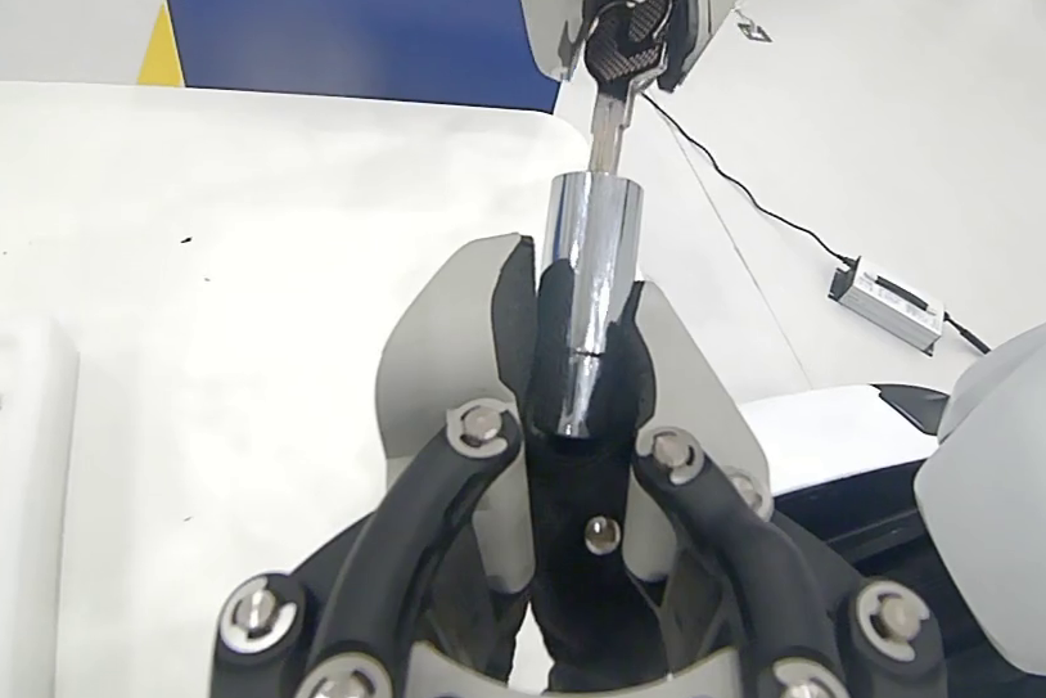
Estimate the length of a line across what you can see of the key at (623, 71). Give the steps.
Real size ≈ 1.4 cm
Opposite edges: (586, 67), (655, 76)
Size in the image = √((655 - 586)² + (76 - 67)²) = 70 px
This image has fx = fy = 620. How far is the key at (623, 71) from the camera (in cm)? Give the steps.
Distance from the camera = focal length · real size / size in the image = 620 · 1.4 / 70 = 12.4 cm
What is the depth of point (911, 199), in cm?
201.1
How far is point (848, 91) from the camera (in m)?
2.400
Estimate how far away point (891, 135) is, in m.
2.260
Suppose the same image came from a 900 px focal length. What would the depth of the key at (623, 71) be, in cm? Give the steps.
Distance from the camera = focal length · real size / size in the image = 900 · 1.4 / 70 = 18.0 cm
